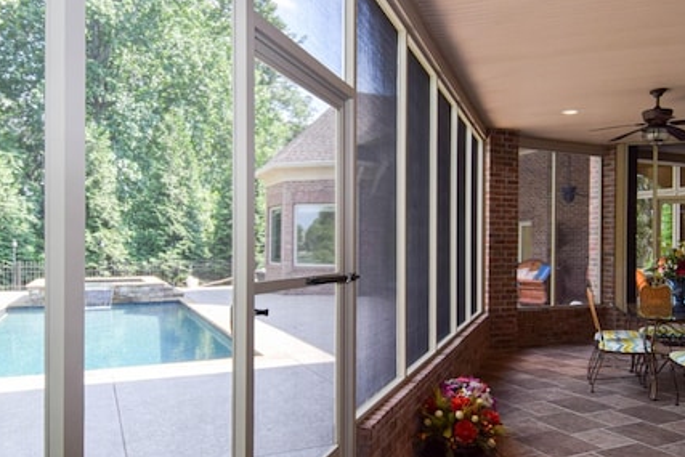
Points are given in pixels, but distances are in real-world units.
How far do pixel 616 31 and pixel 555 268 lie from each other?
439 cm

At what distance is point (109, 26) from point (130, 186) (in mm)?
336

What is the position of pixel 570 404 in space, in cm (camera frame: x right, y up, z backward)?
(182, -141, -467)

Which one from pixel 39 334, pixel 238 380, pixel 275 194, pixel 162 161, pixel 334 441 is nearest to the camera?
pixel 39 334

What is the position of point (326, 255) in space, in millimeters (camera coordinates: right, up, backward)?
(-65, -115, -2464)

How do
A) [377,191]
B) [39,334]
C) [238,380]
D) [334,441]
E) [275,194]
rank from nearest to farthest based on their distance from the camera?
[39,334]
[238,380]
[275,194]
[334,441]
[377,191]

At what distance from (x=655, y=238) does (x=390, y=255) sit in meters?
6.00

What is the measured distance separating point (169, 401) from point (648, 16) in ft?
12.1

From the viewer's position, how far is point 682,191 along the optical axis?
835 cm

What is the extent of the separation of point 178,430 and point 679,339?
4.83 m

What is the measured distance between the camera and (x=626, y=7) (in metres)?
3.58

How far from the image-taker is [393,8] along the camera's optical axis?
130 inches

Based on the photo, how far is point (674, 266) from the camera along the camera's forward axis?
205 inches

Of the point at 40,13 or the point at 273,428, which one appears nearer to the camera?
the point at 40,13

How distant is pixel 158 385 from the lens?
141 cm

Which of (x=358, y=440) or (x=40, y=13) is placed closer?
(x=40, y=13)

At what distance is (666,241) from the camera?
8.03m

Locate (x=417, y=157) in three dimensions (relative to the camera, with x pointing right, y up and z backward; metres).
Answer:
(0.49, 0.45, -3.86)

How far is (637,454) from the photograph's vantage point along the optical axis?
3.56 metres

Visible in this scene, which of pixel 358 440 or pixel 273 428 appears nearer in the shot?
pixel 273 428

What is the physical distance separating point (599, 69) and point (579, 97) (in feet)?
2.86

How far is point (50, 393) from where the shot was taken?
112 centimetres

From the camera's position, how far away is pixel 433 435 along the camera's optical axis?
345cm
